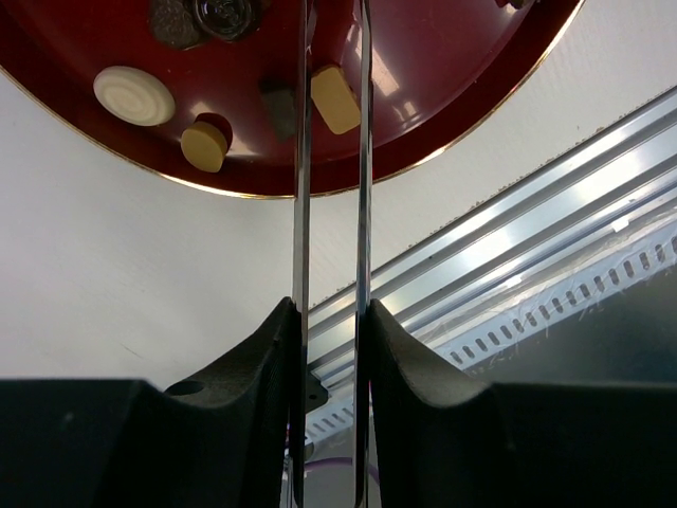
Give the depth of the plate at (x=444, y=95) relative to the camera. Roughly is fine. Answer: ~23 cm
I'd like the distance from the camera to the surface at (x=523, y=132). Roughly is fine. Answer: ~24 cm
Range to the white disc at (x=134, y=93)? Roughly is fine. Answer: ~21 cm
